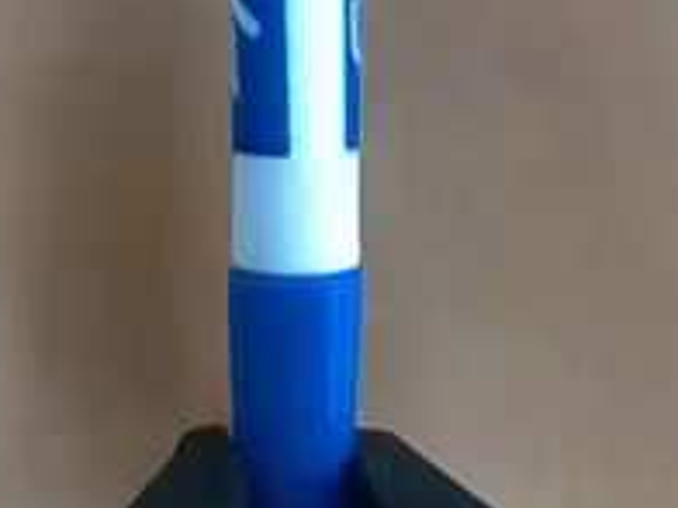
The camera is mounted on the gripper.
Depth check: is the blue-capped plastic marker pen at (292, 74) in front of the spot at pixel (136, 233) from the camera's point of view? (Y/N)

Y

